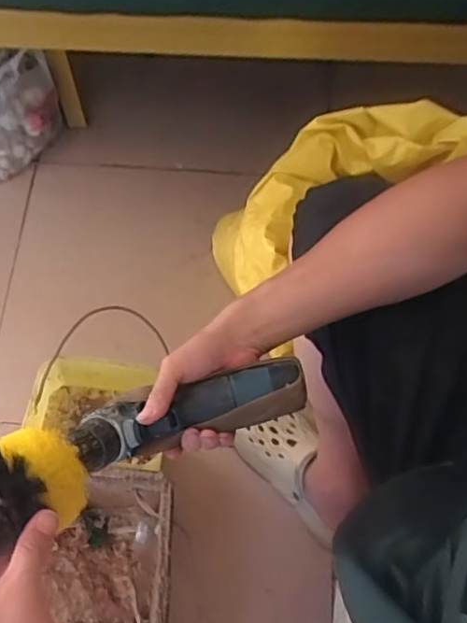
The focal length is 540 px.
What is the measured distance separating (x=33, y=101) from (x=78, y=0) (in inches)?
12.01

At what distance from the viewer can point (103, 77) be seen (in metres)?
1.152

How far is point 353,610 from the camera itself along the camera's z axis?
419 mm

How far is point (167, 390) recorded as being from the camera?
19.47 inches

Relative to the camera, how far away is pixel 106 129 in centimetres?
121.5

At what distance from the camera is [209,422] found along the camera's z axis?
497 millimetres

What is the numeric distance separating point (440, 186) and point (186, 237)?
0.612m

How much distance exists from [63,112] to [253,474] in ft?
2.622

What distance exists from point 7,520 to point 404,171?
0.724 m

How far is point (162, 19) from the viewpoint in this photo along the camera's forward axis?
0.805 metres

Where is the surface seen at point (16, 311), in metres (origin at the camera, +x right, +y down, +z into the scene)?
(-0.394, 0.001, 0.953)

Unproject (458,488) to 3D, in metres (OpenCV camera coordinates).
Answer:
(0.186, 0.157, 0.496)

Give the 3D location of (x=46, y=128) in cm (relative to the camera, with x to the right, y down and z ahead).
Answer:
(-36.6, -33.3, 109.3)

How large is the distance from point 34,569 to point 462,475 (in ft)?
1.229

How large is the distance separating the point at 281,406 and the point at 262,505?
1.320ft

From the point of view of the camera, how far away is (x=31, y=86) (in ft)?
3.436

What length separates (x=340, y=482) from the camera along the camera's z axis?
0.746 meters

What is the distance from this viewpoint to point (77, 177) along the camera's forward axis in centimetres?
112.7
